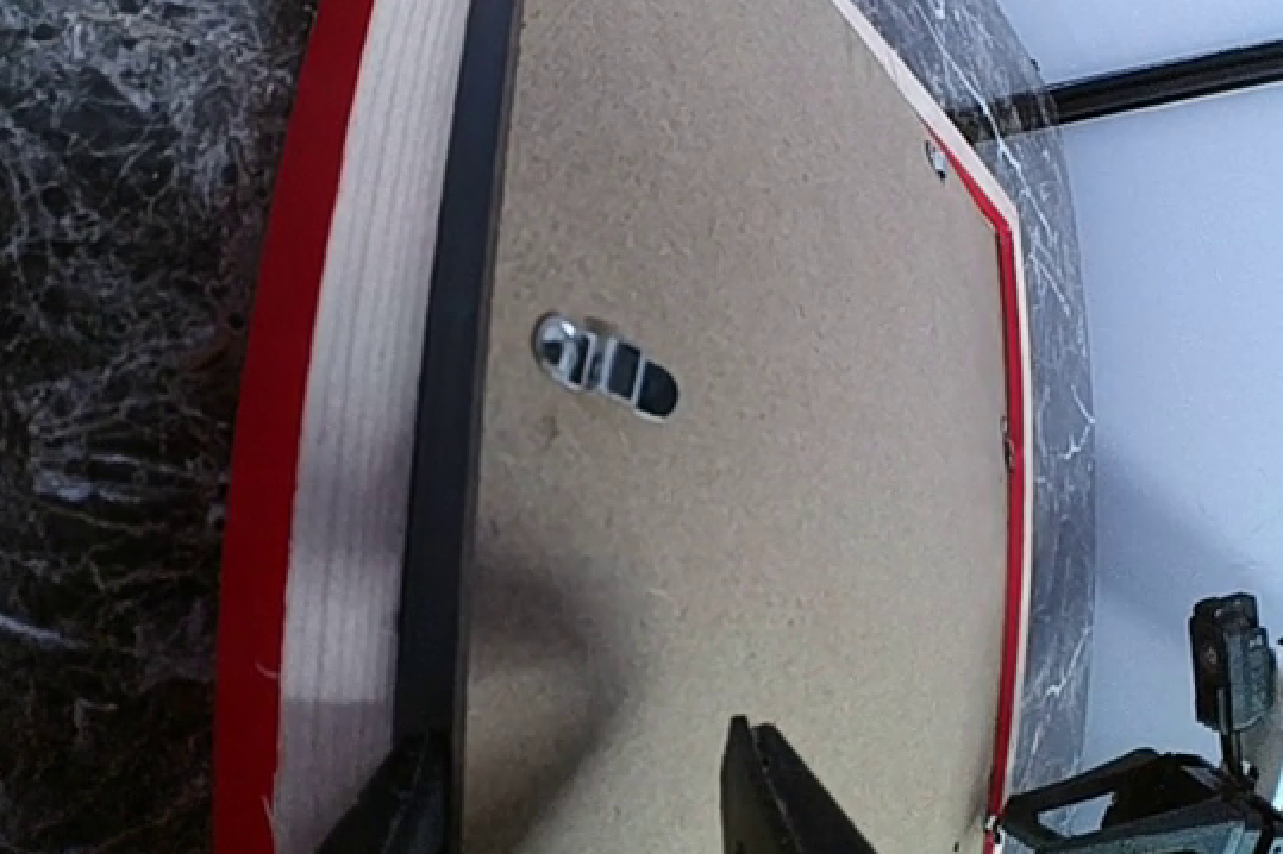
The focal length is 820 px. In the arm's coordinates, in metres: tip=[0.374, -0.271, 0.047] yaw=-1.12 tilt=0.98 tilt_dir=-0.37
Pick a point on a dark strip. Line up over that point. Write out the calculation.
Dark strip: pixel (432, 622)
Spot straight below the gripper: (499, 738)
Error right in the picture ≈ -0.008 m
Error up in the picture ≈ 0.017 m
Picture right, in the arm's axes = (cos(yaw), sin(yaw)) = (cos(-1.12), sin(-1.12)) = (0.436, -0.900)
Picture up, in the arm's axes = (-sin(yaw), cos(yaw)) = (0.900, 0.436)
Move = error right × picture right + error up × picture up = -0.008 × (0.436, -0.900) + 0.017 × (0.900, 0.436) = (0.012, 0.015) m
Target = tip + move = (0.374, -0.271) + (0.012, 0.015) = (0.386, -0.256) m
Distance to move = √(0.012² + 0.015²) = 0.019 m
Lined up before the move (within 0.02 m)? 0.019 < 0.02, so yes
